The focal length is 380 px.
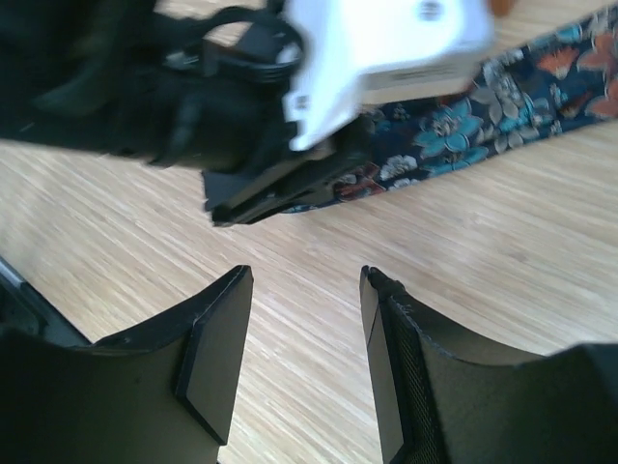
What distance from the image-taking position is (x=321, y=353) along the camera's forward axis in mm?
271

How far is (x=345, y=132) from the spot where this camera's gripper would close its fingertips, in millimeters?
61

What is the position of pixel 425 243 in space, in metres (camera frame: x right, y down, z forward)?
(0.076, 0.008, 0.249)

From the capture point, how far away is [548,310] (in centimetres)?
21.7

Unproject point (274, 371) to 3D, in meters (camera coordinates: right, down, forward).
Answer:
(-0.027, 0.105, 0.284)

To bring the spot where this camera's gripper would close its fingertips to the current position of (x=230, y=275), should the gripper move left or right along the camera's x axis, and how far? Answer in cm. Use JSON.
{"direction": "left", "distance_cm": 2.5}

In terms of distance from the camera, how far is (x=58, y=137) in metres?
0.125

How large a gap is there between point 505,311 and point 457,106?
0.129 m

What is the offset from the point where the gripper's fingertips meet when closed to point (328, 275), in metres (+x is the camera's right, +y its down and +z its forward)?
(0.016, 0.014, 0.125)

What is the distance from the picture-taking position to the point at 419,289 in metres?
0.248

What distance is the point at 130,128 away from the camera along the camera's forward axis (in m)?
0.132

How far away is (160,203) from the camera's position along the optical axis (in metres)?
0.351

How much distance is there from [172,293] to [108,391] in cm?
30.3

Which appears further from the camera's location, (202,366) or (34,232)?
(34,232)

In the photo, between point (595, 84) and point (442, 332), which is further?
point (595, 84)

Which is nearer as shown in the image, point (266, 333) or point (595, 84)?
point (595, 84)

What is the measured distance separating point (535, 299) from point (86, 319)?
1.295 feet

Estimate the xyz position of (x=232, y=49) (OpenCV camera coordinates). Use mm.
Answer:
(-32, -74, 152)

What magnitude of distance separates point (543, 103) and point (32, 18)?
0.241m

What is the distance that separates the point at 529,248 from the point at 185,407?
0.714 feet

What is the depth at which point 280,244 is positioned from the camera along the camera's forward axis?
29.4cm

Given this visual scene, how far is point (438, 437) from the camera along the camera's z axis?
0.227ft

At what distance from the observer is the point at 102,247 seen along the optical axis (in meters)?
0.377

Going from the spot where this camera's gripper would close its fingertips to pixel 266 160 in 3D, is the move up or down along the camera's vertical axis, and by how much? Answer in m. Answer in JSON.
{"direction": "up", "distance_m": 0.048}

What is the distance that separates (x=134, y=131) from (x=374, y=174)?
0.163 m

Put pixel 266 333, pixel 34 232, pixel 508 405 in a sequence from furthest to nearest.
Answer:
1. pixel 34 232
2. pixel 266 333
3. pixel 508 405

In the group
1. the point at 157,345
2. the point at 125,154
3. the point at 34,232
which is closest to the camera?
the point at 157,345
